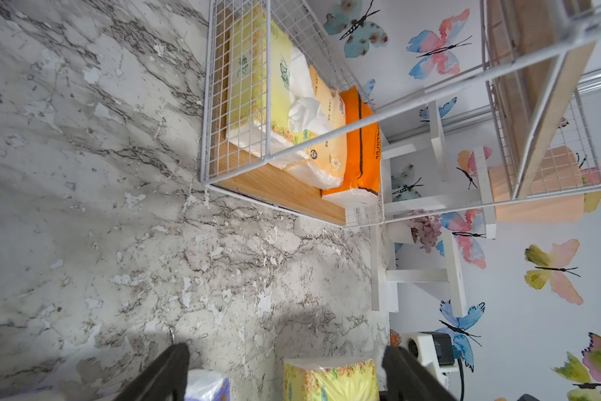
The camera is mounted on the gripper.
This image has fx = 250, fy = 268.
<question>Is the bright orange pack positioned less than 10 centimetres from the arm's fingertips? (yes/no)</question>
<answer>No.</answer>
